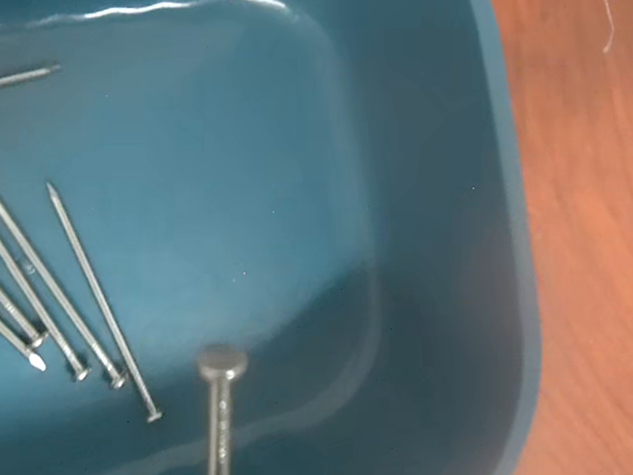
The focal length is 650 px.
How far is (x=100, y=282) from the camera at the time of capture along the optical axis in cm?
17.5

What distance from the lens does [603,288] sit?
0.893ft

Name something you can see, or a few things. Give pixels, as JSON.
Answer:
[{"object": "box", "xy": [460, 156]}]

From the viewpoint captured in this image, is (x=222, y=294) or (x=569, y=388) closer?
(x=222, y=294)

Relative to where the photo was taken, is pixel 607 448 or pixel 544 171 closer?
pixel 544 171

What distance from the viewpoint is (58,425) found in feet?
0.574

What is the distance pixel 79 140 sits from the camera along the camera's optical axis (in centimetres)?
16.8

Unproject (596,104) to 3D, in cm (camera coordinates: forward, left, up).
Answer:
(26.3, -10.5, 4.9)

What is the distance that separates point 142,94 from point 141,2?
0.024 metres

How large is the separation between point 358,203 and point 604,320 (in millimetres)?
125

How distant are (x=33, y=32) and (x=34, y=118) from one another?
0.022m

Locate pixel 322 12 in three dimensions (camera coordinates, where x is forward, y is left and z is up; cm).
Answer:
(18.8, -0.1, 6.3)

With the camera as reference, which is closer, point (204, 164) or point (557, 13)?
point (204, 164)

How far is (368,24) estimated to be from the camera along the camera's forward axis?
18.5 centimetres

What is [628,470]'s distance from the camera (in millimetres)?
285

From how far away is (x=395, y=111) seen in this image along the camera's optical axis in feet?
0.638

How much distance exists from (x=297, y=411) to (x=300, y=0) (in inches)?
4.56

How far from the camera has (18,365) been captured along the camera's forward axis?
6.66 inches
